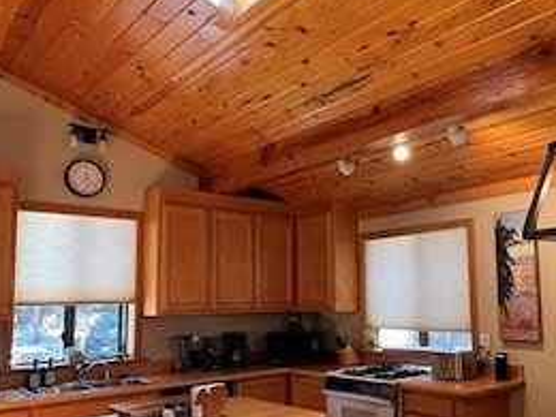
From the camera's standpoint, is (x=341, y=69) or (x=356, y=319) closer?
(x=341, y=69)

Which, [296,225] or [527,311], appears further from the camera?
[296,225]

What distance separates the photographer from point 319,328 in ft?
17.7

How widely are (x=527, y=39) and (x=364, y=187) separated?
223 centimetres

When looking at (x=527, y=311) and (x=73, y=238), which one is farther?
(x=73, y=238)

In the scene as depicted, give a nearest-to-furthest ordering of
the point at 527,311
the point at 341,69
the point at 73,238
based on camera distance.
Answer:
the point at 341,69
the point at 527,311
the point at 73,238

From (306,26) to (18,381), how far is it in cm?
313

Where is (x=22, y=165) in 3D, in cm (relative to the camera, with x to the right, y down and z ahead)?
(-182, -29, 444)

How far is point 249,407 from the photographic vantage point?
2965 mm

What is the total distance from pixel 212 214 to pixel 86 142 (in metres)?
1.11

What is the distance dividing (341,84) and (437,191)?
1.53 m

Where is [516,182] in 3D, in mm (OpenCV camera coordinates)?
(1723, -176, 3800)

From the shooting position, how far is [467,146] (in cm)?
359

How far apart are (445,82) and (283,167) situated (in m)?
1.59

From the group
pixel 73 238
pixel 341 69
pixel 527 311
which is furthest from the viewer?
pixel 73 238

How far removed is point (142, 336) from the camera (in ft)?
15.3

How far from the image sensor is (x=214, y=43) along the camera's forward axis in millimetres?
3287

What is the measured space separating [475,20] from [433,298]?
98.1 inches

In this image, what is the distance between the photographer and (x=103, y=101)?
447 centimetres

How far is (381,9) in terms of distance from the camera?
2605 millimetres

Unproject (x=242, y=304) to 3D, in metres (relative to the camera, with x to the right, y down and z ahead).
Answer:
(-0.26, 0.86, 4.89)

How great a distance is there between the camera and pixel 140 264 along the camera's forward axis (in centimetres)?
477

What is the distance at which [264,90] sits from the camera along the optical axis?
358 cm
